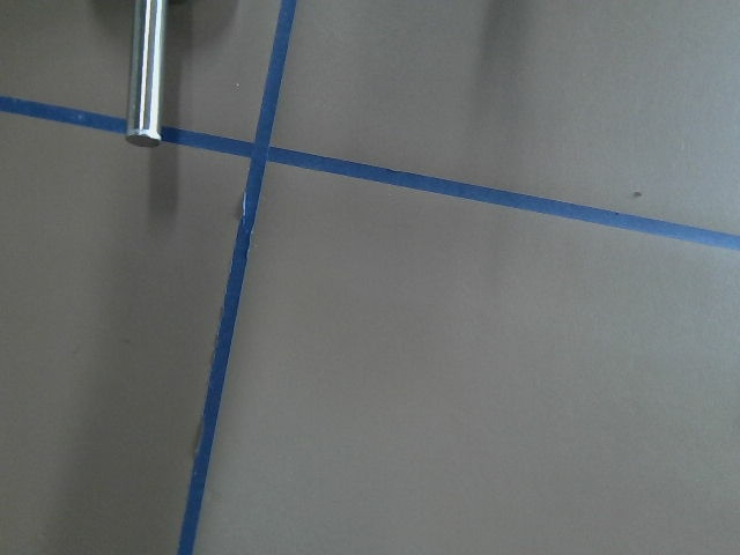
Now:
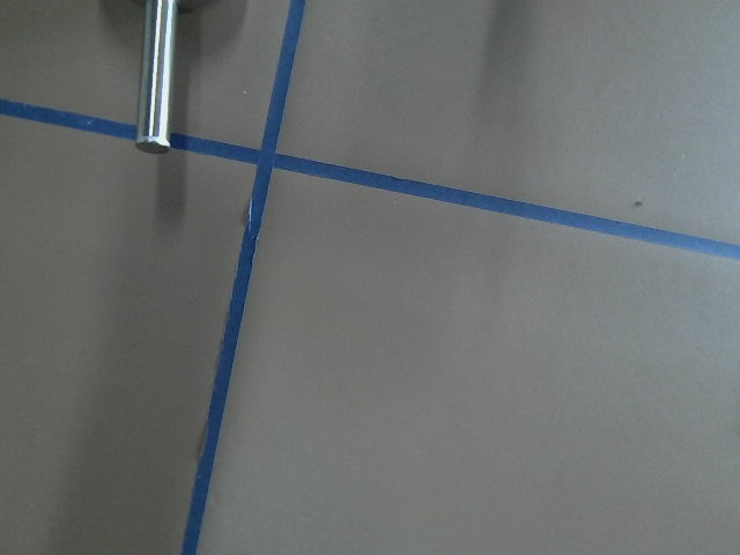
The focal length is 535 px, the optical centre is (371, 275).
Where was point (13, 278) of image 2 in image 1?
[5, 274]
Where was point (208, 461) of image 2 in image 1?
[204, 458]
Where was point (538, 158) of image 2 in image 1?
[535, 149]
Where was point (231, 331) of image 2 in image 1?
[226, 326]
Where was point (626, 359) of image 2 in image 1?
[625, 351]
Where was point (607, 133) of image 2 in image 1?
[605, 123]
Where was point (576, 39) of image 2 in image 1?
[573, 28]
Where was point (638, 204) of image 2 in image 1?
[637, 194]
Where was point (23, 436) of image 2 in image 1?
[17, 434]
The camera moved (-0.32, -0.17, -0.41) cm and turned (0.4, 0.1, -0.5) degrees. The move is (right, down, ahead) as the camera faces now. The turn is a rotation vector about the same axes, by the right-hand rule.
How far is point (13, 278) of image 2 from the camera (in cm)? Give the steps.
Match in image 1: (5, 274)
Lens distortion: small
Without the rotation = (5, 274) rotated by (-0.4, -0.1, 0.5) degrees = (4, 275)
Parallax in x = 4 − 13 = -9 px, too small to triangulate
Estimated depth ≈ 34.7 cm
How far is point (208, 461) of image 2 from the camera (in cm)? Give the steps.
Match in image 1: (204, 458)
Lens distortion: small
Without the rotation = (204, 458) rotated by (-0.4, -0.1, 0.5) degrees = (201, 461)
Parallax in x = 201 − 208 = -7 px, too small to triangulate
Estimated depth ≈ 35.2 cm
